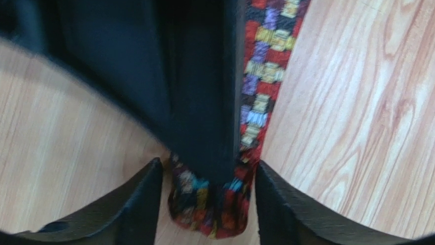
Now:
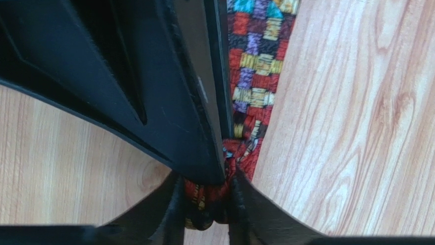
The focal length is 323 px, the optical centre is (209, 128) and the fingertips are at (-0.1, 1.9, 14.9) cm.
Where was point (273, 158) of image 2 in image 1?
[277, 146]
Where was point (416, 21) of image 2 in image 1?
[421, 34]
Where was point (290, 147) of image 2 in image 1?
[294, 138]
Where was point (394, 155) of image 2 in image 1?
[391, 159]
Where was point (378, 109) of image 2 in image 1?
[380, 111]
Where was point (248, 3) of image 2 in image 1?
out of view
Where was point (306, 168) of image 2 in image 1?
[308, 160]
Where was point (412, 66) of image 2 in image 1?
[414, 75]
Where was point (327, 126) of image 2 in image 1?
[331, 121]
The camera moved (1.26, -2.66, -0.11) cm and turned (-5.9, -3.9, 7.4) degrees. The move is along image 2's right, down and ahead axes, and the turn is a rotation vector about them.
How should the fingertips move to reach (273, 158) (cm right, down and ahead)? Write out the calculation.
Same point in image 1: (277, 146)
Lens distortion: small
Without the rotation = (277, 146) rotated by (5.9, 3.9, -7.4) degrees = (300, 102)
Shift in y = 102 − 158 = -56 px
Pixels from centre = 102 − 128 = -26 px
Depth = (focal length × move down − pixels from centre × move ahead) ÷ shift = (323 × (-2.66) − (-26) × (-0.11)) ÷ (-56) = (-859.18 − 2.86) ÷ (-56) = -862.04 ÷ (-56) = 15.4 cm
Right of the camera = (x − centre x) × depth ÷ focal length = (273 − 209) × 15.4 ÷ 323 = 3.1 cm
Down from the camera = (y − centre y) × depth ÷ focal length = (158 − 128) × 15.4 ÷ 323 = 1.4 cm
From the fingertips = (right, down, depth) − fingertips = (3.1, 1.4, 15.4) − (-0.1, 1.9, 14.9) = (3.2, -0.5, 0.5) cm
Between the fingers? maybe
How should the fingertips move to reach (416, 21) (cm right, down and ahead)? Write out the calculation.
Same point in image 1: (421, 34)
Lens distortion: small
Without the rotation = (421, 34) rotated by (5.9, 3.9, -7.4) degrees = (446, -40)
Shift in y = -40 − 21 = -61 px
Pixels from centre = -40 − 128 = -168 px
Depth = (focal length × move down − pixels from centre × move ahead) ÷ shift = (323 × (-2.66) − (-168) × (-0.11)) ÷ (-61) = (-859.18 − 18.48) ÷ (-61) = -877.66 ÷ (-61) = 14.4 cm
Right of the camera = (x − centre x) × depth ÷ focal length = (416 − 209) × 14.4 ÷ 323 = 9.2 cm
Down from the camera = (y − centre y) × depth ÷ focal length = (21 − 128) × 14.4 ÷ 323 = -4.8 cm
From the fingertips = (right, down, depth) − fingertips = (9.2, -4.8, 14.4) − (-0.1, 1.9, 14.9) = (9.3, -6.7, -0.5) cm
Between the fingers? no
